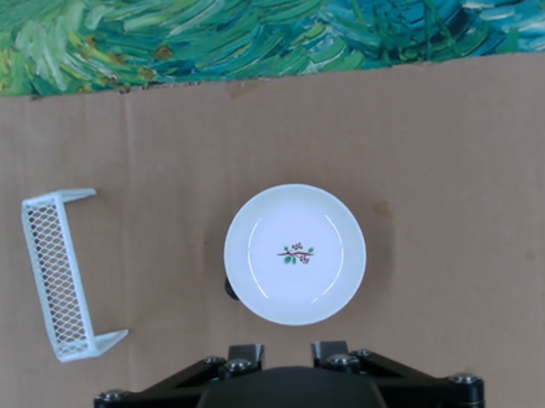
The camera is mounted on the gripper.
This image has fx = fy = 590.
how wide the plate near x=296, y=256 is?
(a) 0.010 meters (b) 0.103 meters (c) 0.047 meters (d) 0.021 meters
(b)
